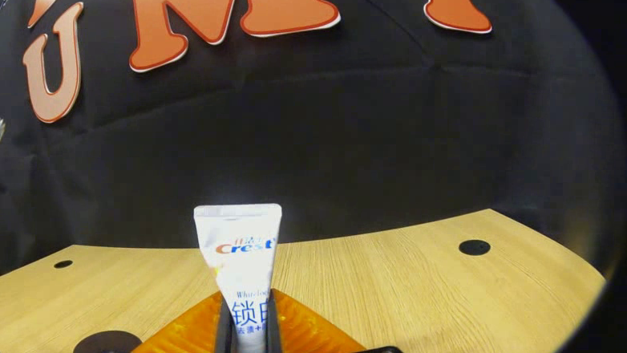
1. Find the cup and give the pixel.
not visible
2. Checking: how far is the wooden desktop at [410, 305] from my camera right now in inches?
8.3 inches
3. Can you see the toothpaste? (yes/no)
yes
4. please estimate depth for pixel [145, 103]
Measure in inches.
13.4 inches
